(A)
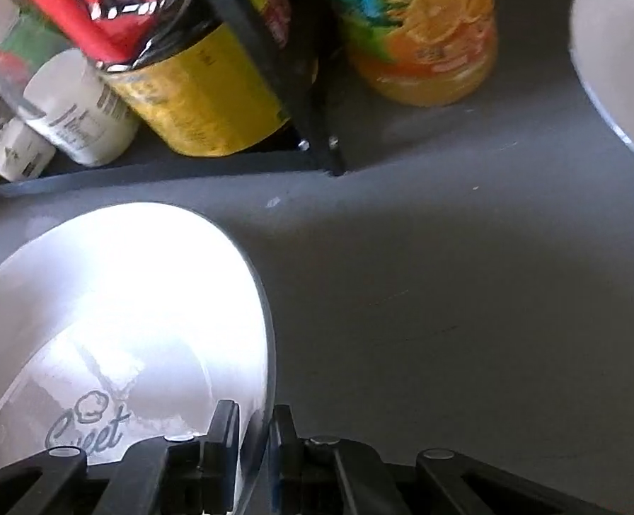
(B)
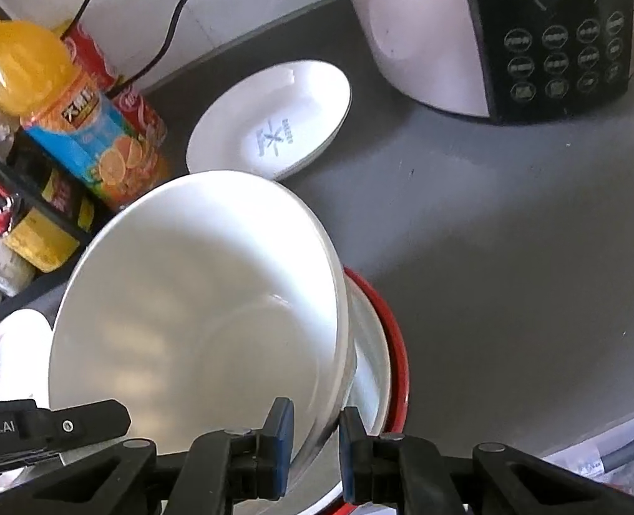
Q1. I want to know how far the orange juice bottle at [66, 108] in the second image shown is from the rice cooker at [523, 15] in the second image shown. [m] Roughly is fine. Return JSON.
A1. {"estimate_m": 0.37}

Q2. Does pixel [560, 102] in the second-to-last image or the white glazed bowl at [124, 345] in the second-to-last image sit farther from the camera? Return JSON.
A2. {"estimate": "pixel [560, 102] in the second-to-last image"}

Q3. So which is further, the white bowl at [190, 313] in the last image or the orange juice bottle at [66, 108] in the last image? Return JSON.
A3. {"estimate": "orange juice bottle"}

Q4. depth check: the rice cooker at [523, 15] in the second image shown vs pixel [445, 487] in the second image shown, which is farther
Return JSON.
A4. {"estimate": "rice cooker at [523, 15] in the second image shown"}

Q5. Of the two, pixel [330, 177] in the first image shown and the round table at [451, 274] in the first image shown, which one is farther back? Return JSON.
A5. {"estimate": "pixel [330, 177] in the first image shown"}

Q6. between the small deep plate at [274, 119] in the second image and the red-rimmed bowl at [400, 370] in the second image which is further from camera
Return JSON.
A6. {"estimate": "small deep plate"}

